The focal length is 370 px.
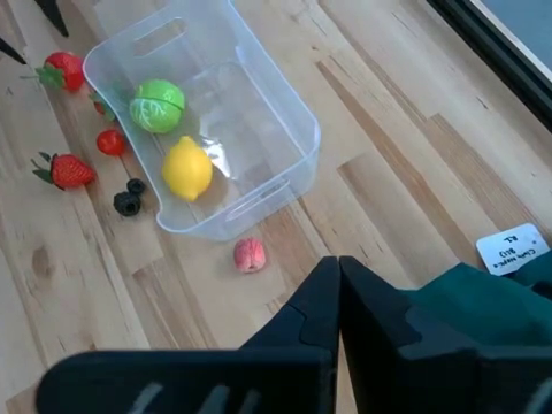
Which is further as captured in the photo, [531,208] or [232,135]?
[232,135]

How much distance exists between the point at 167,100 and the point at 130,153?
71 mm

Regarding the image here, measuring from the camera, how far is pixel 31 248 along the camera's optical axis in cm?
38.6

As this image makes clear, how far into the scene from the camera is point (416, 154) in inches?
13.80

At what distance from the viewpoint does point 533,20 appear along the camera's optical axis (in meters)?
1.26

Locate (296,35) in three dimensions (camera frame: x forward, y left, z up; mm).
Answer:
(418, -23, 192)

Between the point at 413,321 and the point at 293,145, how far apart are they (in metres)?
0.32

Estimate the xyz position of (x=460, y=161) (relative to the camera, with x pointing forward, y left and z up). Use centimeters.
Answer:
(34.1, -17.5, 4.3)

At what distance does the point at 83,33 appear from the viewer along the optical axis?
47.0 cm

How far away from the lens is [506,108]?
1.148ft

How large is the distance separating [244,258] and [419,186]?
17.3 cm

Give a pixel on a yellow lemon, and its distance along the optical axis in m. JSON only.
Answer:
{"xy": [186, 171], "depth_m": 0.345}

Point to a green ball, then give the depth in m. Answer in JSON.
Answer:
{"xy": [158, 106], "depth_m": 0.374}

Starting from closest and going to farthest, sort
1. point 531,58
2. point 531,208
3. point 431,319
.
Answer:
point 431,319
point 531,208
point 531,58

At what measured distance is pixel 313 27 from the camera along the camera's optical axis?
41.8 centimetres

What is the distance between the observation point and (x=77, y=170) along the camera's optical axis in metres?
0.38

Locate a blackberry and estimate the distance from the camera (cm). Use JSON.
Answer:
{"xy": [132, 196], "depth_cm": 37.4}

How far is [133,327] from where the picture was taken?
343 millimetres

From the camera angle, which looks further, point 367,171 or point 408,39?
point 408,39

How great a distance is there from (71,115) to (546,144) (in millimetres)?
493
